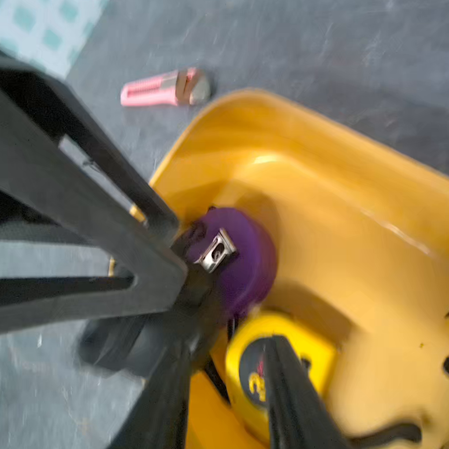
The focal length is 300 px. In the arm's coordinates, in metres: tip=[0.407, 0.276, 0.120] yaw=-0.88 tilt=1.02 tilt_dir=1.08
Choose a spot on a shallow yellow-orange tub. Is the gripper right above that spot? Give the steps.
Shallow yellow-orange tub: pixel (393, 242)
Where the gripper would land: (316, 357)
Offset right in the picture ~ 0.051 m
Offset up in the picture ~ 0.059 m
Picture right, in the arm's axes = (cos(yaw), sin(yaw)) = (cos(-0.88), sin(-0.88)) = (0.637, -0.771)
Picture up, in the arm's axes = (-sin(yaw), cos(yaw)) = (0.771, 0.637)
Move = offset right * picture right + offset up * picture up = 0.051 * (0.637, -0.771) + 0.059 * (0.771, 0.637) = (0.078, -0.002) m
Target = tip + move = (0.407, 0.276) + (0.078, -0.002) = (0.485, 0.274) m
Length of the move = sqrt(0.078**2 + (-0.002)**2) = 0.078 m
Lined up (within 0.02 m)? 0.078 >= 0.02, so no
